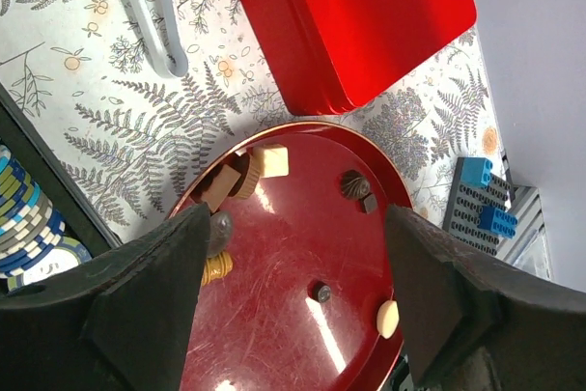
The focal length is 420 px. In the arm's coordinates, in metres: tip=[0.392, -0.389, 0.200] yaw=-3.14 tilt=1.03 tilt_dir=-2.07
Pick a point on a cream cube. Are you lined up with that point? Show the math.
Cream cube: pixel (274, 160)
Going straight down, the gripper lands at: (138, 185)
Error right in the picture: about 0.102 m
Error up in the picture: about 0.017 m
Picture right, in the arm's axes = (cos(yaw), sin(yaw)) = (cos(-3.14), sin(-3.14)) = (-1.000, -0.002)
Picture up, in the arm's axes = (-sin(yaw), cos(yaw)) = (0.002, -1.000)
Move = error right * picture right + error up * picture up = 0.102 * (-1.000, -0.002) + 0.017 * (0.002, -1.000) = (-0.102, -0.017) m
Target = tip + move = (0.392, -0.389) + (-0.102, -0.017) = (0.290, -0.406) m
Distance to move = sqrt((-0.102)^2 + (-0.017)^2) = 0.103 m
Lined up (within 0.02 m)? 0.103 >= 0.02, so no
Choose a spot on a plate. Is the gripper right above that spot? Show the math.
Plate: pixel (300, 265)
Going straight down, the gripper lands at: (138, 185)
Error right in the picture: about 0.145 m
Error up in the picture: about -0.080 m
Picture right, in the arm's axes = (cos(yaw), sin(yaw)) = (cos(-3.14), sin(-3.14)) = (-1.000, -0.002)
Picture up, in the arm's axes = (-sin(yaw), cos(yaw)) = (0.002, -1.000)
Move = error right * picture right + error up * picture up = 0.145 * (-1.000, -0.002) + (-0.080) * (0.002, -1.000) = (-0.145, 0.080) m
Target = tip + move = (0.392, -0.389) + (-0.145, 0.080) = (0.247, -0.309) m
Distance to move = sqrt((-0.145)^2 + 0.080^2) = 0.166 m
Lined up (within 0.02 m)? 0.166 >= 0.02, so no
